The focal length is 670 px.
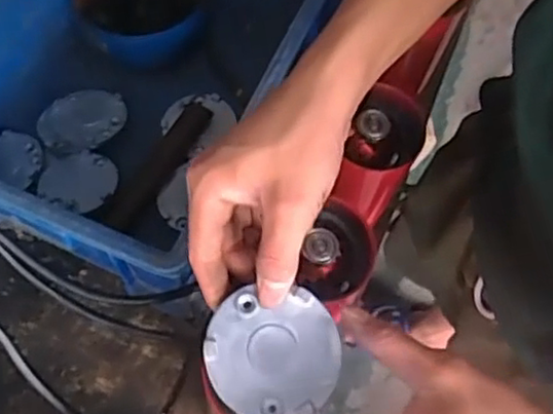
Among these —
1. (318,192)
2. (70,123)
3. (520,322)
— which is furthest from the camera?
(70,123)

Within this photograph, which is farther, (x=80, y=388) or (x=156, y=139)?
(x=156, y=139)

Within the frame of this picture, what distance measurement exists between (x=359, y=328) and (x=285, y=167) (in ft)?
0.323

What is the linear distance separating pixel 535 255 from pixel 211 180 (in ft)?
0.767

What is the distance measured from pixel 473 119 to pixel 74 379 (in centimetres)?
42.6

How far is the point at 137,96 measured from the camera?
0.682 m

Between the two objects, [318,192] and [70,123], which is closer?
[318,192]

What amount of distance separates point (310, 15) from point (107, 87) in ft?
0.800

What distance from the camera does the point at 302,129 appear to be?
1.154 ft

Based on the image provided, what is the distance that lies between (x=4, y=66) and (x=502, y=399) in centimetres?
53.5

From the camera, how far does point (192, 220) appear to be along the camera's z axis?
0.378 m

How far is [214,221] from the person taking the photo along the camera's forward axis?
37.5cm

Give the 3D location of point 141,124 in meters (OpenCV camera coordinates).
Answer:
(-0.138, -0.085, 0.666)

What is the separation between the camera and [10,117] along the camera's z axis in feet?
2.190

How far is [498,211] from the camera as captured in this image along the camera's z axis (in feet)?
1.679

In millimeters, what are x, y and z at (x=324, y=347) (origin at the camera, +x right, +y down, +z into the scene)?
(25, 76, 384)

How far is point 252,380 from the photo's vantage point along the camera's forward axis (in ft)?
1.258

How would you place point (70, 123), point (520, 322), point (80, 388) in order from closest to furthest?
point (520, 322) < point (80, 388) < point (70, 123)

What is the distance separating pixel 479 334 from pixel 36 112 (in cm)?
48.1

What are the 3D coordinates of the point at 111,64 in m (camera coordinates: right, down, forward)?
(-0.180, -0.156, 0.700)

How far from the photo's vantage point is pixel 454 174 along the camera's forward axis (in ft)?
2.142

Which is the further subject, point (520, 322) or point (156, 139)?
point (156, 139)

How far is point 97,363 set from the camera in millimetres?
592
